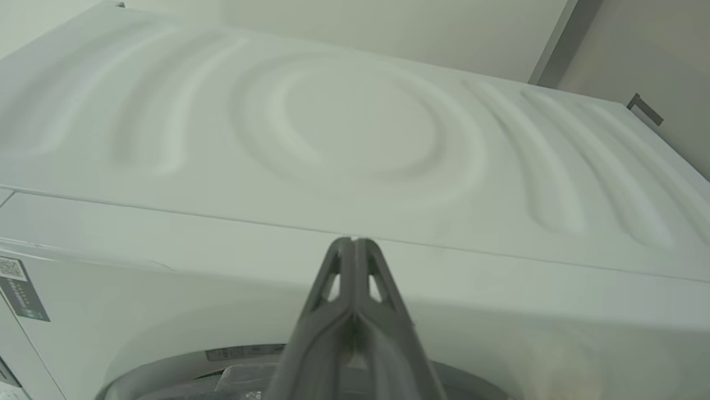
Operator: Tell me the distance from the camera to point x=532, y=166. Measure in centimeters. Tell me briefly.
Robot: 41.2 centimetres from the camera.
Operator: Tell me the distance from the camera to point x=623, y=360. Measure in centimeters. Tell me briefly.
Robot: 30.6 centimetres from the camera.
Operator: Tell me the distance from the camera to point x=511, y=257. Measure in centimeters. Tell me briefly.
Robot: 29.5 centimetres from the camera.
Operator: Tell me the distance from the camera to point x=453, y=105. Measure in centimeters. Tell me briefly.
Robot: 48.4 centimetres from the camera.
